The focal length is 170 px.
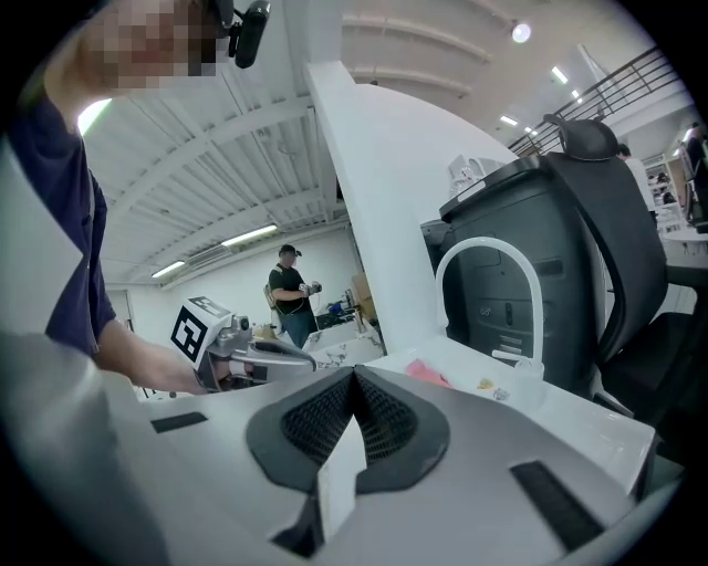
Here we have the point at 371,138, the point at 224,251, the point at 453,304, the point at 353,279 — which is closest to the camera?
the point at 371,138

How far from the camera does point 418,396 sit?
64 mm

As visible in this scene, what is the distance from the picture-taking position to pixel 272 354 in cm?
20.5

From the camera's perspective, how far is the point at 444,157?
1587 millimetres

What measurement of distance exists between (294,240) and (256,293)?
5.141 feet

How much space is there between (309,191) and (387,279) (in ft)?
9.03

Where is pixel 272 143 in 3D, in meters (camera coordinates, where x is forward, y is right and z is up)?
(1.411, -0.912, 1.609)

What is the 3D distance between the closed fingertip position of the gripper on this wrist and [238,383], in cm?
19.1

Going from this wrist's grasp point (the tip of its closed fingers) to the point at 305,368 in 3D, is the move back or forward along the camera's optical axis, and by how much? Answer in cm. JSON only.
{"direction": "forward", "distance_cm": 9.4}

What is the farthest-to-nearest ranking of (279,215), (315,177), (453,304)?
(279,215) > (315,177) > (453,304)

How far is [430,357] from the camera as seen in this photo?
0.56 m

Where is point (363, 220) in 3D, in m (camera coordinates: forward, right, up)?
(0.604, 0.032, 0.252)

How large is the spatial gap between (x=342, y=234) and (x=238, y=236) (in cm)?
224.0

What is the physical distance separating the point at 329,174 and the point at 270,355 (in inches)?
95.39

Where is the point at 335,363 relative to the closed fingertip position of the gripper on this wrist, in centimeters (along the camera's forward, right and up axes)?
(72.6, -9.3, -34.3)

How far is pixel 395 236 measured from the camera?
0.61 m

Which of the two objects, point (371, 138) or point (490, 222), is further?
point (371, 138)

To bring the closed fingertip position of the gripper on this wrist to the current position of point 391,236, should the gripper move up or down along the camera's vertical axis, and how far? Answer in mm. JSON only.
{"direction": "up", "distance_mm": 249}

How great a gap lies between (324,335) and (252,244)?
142.77 inches

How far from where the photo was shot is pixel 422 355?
592mm

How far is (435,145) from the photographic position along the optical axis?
1.57 meters

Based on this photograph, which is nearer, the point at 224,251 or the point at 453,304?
the point at 453,304

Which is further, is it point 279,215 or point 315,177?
point 279,215

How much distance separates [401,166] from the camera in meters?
1.51

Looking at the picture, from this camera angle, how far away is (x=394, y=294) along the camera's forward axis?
2.045ft

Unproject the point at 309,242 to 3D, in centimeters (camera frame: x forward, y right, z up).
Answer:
(383.3, -108.3, 106.9)

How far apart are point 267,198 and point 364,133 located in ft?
8.37
